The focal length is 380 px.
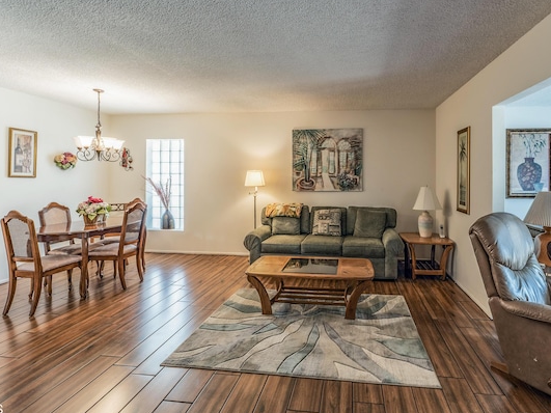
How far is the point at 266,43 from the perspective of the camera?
10.6ft

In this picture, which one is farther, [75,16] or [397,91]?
[397,91]

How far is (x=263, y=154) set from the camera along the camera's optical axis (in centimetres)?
656

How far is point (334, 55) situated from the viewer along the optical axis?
358cm

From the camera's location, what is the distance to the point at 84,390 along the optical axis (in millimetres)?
2284

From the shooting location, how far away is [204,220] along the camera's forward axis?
675 centimetres

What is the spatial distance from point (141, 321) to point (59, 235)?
1.35m

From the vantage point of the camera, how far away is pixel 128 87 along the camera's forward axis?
4766 mm

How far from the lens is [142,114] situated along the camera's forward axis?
6.79m

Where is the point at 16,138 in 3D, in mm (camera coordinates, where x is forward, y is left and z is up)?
(4900, 3440, 901)

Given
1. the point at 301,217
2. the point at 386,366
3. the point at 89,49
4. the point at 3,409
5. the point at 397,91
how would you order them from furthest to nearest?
the point at 301,217 > the point at 397,91 > the point at 89,49 > the point at 386,366 > the point at 3,409

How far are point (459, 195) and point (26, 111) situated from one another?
5.83 m

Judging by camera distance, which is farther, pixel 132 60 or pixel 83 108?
pixel 83 108

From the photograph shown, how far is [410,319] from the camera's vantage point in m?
3.56

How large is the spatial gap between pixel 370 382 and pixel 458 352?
89 cm

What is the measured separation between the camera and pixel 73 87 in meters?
4.75

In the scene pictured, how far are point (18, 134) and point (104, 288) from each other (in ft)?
7.91

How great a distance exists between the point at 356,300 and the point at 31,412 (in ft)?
8.42

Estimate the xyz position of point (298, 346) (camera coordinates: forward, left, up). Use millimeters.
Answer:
(2942, -174, -1080)

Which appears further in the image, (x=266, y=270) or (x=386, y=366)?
(x=266, y=270)

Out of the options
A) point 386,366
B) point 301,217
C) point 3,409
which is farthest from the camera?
point 301,217

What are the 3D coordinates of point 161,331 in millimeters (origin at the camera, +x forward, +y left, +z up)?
(3237, 988, -1081)

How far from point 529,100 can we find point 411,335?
3.32m
